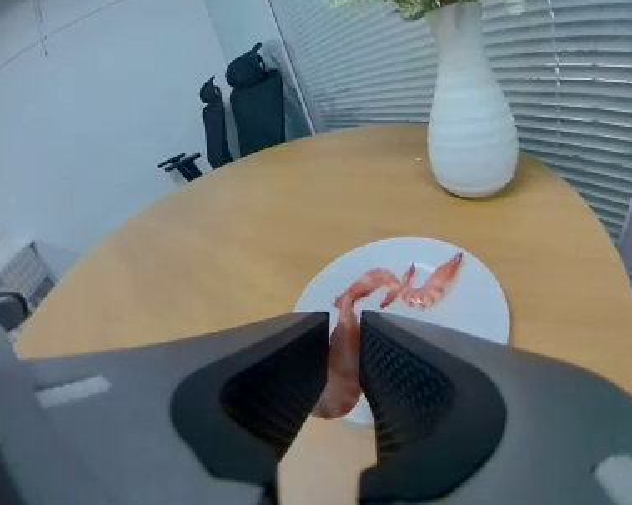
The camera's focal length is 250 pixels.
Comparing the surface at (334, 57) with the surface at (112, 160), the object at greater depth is the surface at (112, 160).
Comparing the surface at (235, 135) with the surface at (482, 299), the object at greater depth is the surface at (235, 135).
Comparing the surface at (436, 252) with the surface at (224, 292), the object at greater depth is the surface at (224, 292).
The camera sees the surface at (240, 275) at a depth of 29.0 centimeters.
